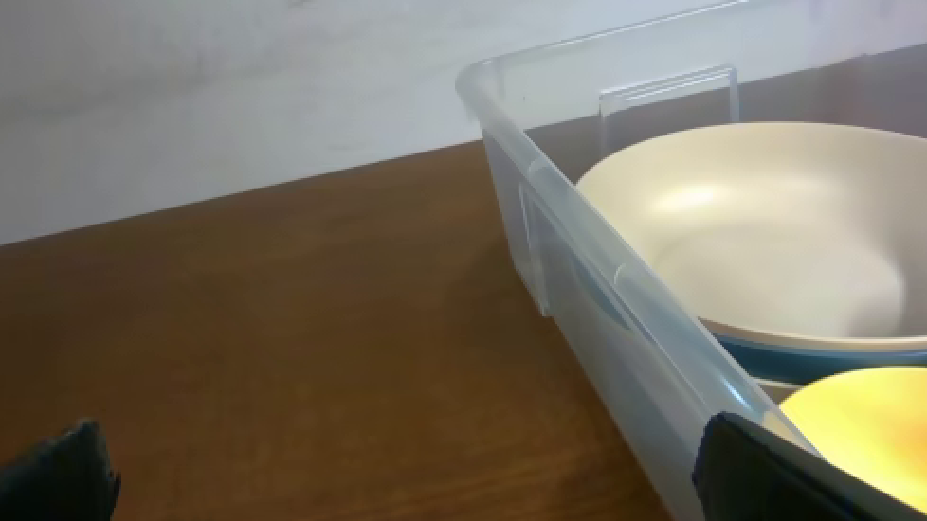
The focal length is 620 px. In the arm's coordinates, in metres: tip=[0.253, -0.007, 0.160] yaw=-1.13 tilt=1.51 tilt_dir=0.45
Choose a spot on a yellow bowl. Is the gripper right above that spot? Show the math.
Yellow bowl: at (901, 440)
Going straight down, the gripper lands: below the image
Error right in the image ≈ 0.150 m
Error up in the image ≈ 0.082 m
Image right, in the arm's axes = (cos(yaw), sin(yaw)) = (cos(-1.13), sin(-1.13)) = (0.427, -0.904)
Image up, in the arm's axes = (-sin(yaw), cos(yaw)) = (0.904, 0.427)
Move = error right * image right + error up * image up = 0.150 * (0.427, -0.904) + 0.082 * (0.904, 0.427) = (0.138, -0.101) m
New position = tip + move = (0.253, -0.007) + (0.138, -0.101) = (0.391, -0.108) m
Length of the move = sqrt(0.138^2 + (-0.101)^2) = 0.171 m
Lined up (within 0.02 m)? 0.171 >= 0.02, so no
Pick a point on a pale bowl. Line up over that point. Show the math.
Pale bowl: at (789, 232)
Going straight down, the gripper lands: below the image
Error right in the image ≈ 0.197 m
Error up in the image ≈ 0.241 m
Image right, in the arm's axes = (cos(yaw), sin(yaw)) = (cos(-1.13), sin(-1.13)) = (0.427, -0.904)
Image up, in the arm's axes = (-sin(yaw), cos(yaw)) = (0.904, 0.427)
Move = error right * image right + error up * image up = 0.197 * (0.427, -0.904) + 0.241 * (0.904, 0.427) = (0.302, -0.075) m
New position = tip + move = (0.253, -0.007) + (0.302, -0.075) = (0.555, -0.082) m
Length of the move = sqrt(0.302^2 + (-0.075)^2) = 0.311 m
Lined up before moving (within 0.02 m)? 0.311 >= 0.02, so no
